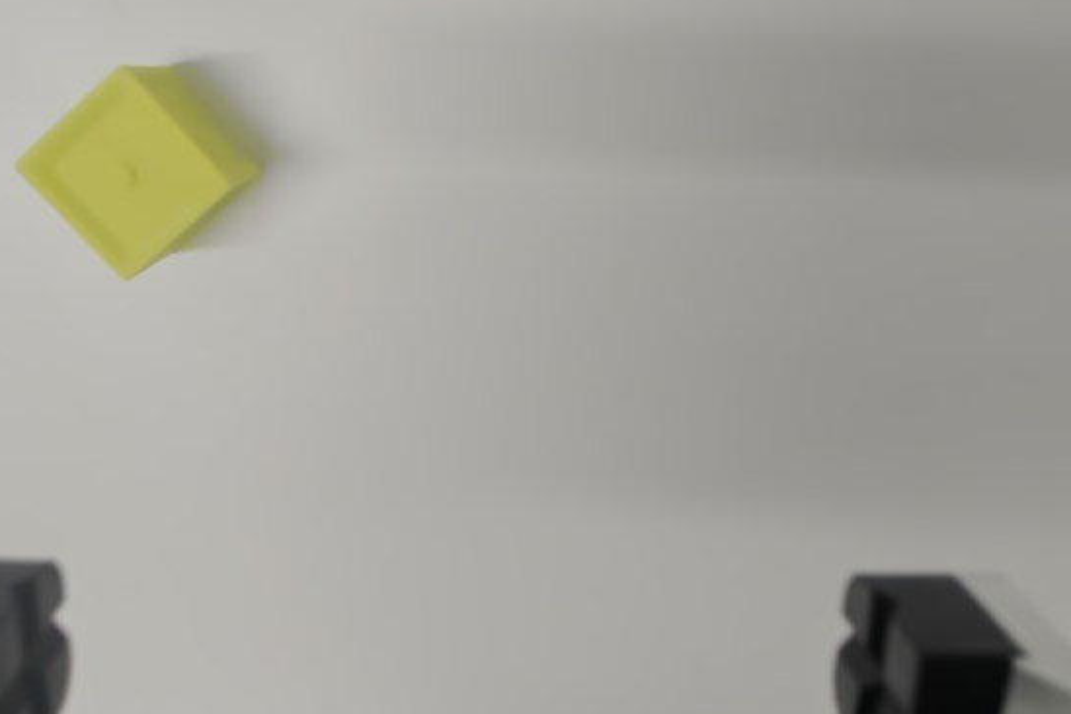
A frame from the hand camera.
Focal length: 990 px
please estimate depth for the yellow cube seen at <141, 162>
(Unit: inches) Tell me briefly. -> The depth of the yellow cube seen at <141, 162> is 13.7 inches.
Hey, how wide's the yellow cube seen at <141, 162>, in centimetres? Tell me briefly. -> The real width of the yellow cube seen at <141, 162> is roughly 7.0 centimetres.
